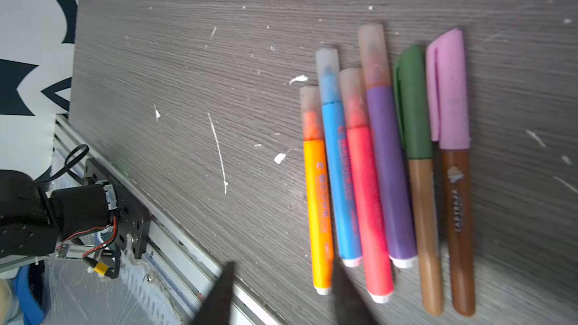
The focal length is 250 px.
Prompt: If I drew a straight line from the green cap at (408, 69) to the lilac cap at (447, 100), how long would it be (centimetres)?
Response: They're about 2.5 centimetres apart.

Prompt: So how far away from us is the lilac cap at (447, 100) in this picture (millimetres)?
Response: It's roughly 127 millimetres from the lens.

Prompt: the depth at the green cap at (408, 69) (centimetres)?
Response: That's 13.8 centimetres.

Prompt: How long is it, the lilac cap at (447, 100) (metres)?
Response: I'd say 0.056 metres.

